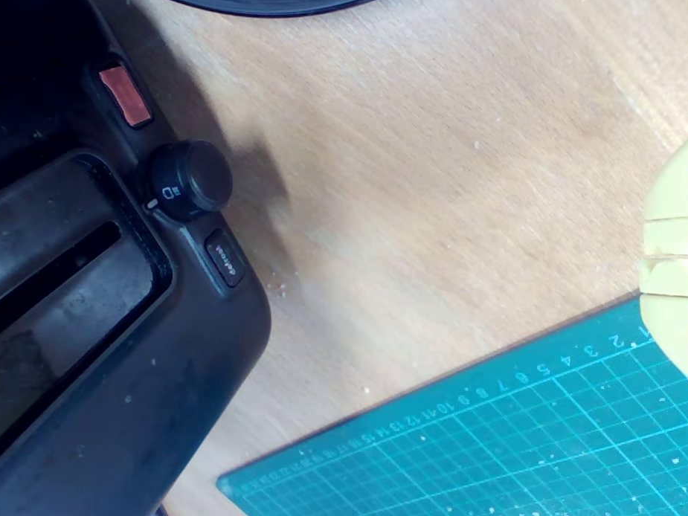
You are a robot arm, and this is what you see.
**Question:** Depth of the spot at column 194, row 52 minus depth of the spot at column 91, row 474 in cm?
**Answer:** 8.1

**Question:** Estimate depth: the spot at column 395, row 189. Report lengths in cm.
**Answer:** 29.4

**Question:** Estimate, in the real 3D scene, the distance from the spot at column 357, row 411 to the spot at column 395, row 189. Report lengths in cm.
**Answer:** 17.9

**Question:** What's the z-distance of the spot at column 636, row 427 from the camera in cm?
**Answer:** 31.6

**Question:** What's the distance from my viewpoint to the spot at column 616, row 358 in cm?
**Answer:** 29.7

**Question:** Taking depth into account, what's the distance between the spot at column 636, row 427 and the spot at column 194, row 52 in cm?
**Answer:** 31.4

